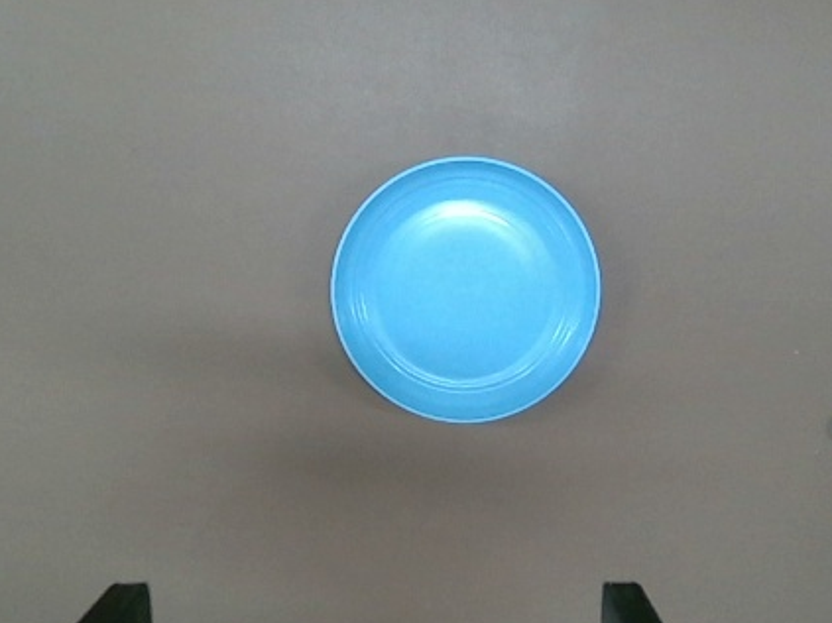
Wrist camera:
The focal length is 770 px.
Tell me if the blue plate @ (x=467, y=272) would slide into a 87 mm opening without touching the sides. no
